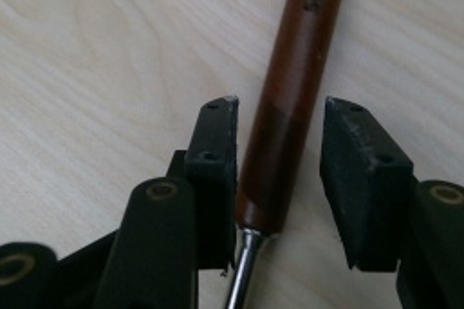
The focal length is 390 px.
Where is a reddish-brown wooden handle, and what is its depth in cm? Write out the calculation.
Pixel: (300, 46)
Opposite edges: (274, 47), (325, 60)
Apparent size = √((325 − 274)² + (60 − 47)²) = 53 px
Actual size ≈ 1.7 cm
Distance from the camera = focal length × actual size / apparent size = 390 × 1.7 / 53 = 12.5 cm
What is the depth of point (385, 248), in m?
0.072
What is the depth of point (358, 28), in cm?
13.7
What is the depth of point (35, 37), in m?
0.146
